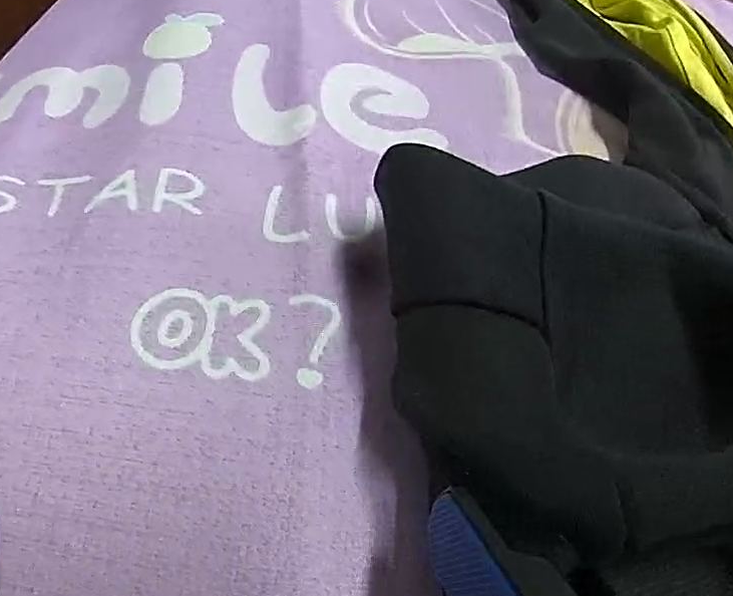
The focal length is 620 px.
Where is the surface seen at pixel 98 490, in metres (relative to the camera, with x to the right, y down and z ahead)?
(-0.062, 0.046, 0.131)

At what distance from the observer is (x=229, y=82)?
235 millimetres

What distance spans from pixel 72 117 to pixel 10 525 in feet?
0.527

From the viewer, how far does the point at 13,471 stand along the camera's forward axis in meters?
0.129

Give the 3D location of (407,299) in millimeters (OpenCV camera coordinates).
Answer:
(10, 0, 149)

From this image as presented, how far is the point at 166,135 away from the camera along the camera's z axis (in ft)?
0.692

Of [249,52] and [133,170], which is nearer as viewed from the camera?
[133,170]

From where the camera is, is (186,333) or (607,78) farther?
(607,78)

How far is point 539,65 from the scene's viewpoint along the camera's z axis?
291mm

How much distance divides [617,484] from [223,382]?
0.100m

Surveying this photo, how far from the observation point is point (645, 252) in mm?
163

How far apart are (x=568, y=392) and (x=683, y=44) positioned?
0.770 ft

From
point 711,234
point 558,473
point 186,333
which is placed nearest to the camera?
point 558,473

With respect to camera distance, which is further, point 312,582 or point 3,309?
point 3,309

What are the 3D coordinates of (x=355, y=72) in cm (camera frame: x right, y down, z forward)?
(-0.1, -9.8, 25.9)

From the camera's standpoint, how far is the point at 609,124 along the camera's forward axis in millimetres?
264

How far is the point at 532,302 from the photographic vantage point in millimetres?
139

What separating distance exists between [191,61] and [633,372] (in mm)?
205

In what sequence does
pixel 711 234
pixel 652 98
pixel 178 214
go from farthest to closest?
pixel 652 98 → pixel 711 234 → pixel 178 214

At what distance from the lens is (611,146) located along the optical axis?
25.5 cm

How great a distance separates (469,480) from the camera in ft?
0.423

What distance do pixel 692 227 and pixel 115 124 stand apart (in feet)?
0.726

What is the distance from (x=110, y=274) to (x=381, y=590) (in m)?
0.117
